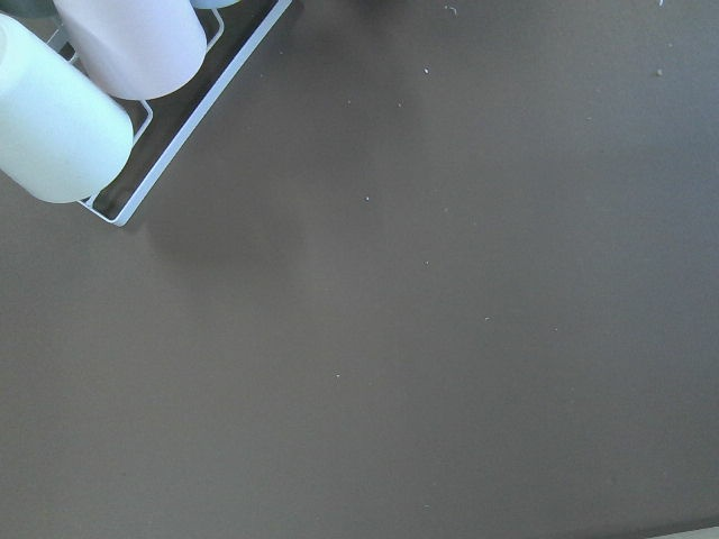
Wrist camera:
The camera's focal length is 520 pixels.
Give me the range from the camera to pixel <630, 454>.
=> The depth is 0.376m.
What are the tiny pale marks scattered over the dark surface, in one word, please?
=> Specks
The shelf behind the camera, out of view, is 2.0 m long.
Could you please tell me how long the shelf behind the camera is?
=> The shelf behind the camera is 2.0 m long.
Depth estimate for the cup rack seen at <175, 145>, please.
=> It's roughly 0.402m from the lens.
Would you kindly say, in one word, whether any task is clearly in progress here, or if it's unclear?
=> Unclear
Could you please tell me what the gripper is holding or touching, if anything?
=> No gripper can be seen in the photo, and nothing appears to be held.
